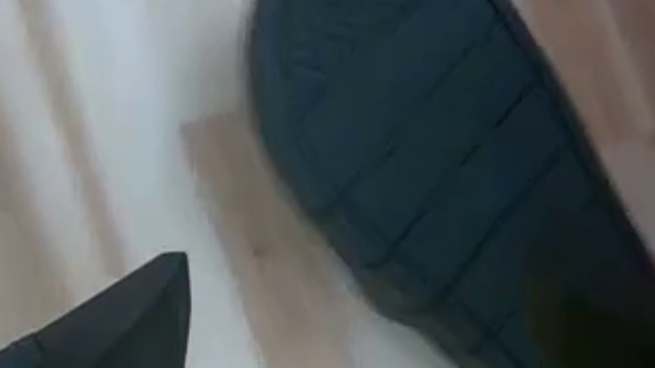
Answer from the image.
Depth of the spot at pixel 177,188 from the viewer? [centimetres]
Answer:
Estimated at 26.4 centimetres.
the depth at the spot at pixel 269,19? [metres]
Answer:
0.205 metres from the camera.
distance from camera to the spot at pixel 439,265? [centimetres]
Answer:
Approximately 21.9 centimetres.
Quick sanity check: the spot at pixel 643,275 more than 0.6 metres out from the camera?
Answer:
No.
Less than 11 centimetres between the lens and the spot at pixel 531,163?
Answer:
No.
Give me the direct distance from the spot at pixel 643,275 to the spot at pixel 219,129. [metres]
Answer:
I'd say 0.166 metres.
